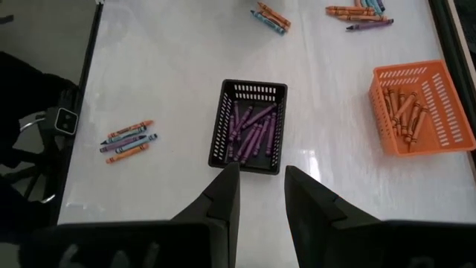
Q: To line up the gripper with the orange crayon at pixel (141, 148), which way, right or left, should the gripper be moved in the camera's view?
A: left
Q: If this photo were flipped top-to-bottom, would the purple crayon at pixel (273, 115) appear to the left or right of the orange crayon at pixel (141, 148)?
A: right
